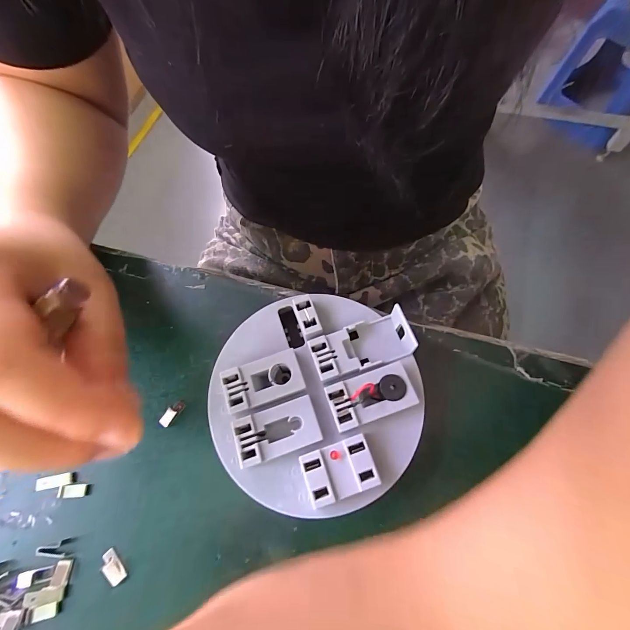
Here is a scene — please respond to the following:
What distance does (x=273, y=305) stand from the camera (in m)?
0.172

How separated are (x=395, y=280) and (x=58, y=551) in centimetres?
31.4

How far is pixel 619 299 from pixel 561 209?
1.496 ft

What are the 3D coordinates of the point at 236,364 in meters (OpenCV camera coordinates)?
(-0.041, 0.026, 0.164)

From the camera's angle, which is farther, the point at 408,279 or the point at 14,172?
the point at 408,279

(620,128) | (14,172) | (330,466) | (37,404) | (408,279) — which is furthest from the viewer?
(620,128)

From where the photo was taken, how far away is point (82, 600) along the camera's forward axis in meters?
0.141

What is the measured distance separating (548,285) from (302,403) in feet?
5.182

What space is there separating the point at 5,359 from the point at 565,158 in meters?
1.778

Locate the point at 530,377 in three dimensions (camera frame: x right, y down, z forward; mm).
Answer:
(110, 32, 160)

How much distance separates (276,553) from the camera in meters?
0.141

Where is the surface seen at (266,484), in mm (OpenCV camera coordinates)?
(-22, 75, 141)

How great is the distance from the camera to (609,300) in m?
1.120

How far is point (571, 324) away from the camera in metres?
1.229

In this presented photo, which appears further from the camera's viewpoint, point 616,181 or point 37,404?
point 616,181

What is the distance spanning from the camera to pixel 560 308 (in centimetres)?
129.4

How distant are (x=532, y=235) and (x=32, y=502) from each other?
68.25 inches

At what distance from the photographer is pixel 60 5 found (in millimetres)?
186

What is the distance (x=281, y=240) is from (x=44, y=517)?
0.873 feet

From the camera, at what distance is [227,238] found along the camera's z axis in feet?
1.357

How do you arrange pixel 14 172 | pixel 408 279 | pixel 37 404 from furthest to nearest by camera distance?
pixel 408 279, pixel 14 172, pixel 37 404

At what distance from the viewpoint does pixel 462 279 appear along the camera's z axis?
0.337m

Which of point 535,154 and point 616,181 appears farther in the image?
point 535,154
